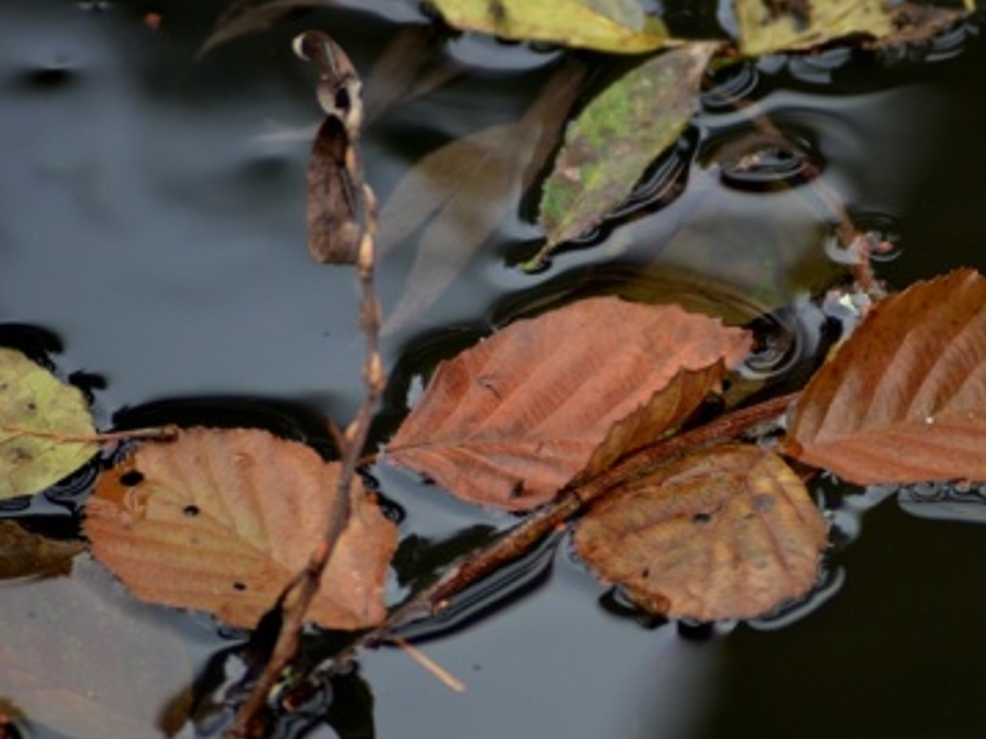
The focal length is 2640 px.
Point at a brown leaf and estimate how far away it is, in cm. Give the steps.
Pixel: (561, 396)
Edge pixels: (394, 462), (742, 331)
Apparent size = √((742 − 394)² + (462 − 331)²) = 372 px
True size ≈ 7.5 cm
Distance = focal length × true size / apparent size = 2640 × 7.5 / 372 = 53.2 cm
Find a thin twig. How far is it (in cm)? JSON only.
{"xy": [350, 438], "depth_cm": 45.7}
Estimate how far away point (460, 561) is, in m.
0.51
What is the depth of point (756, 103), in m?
0.59
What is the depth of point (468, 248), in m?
0.56
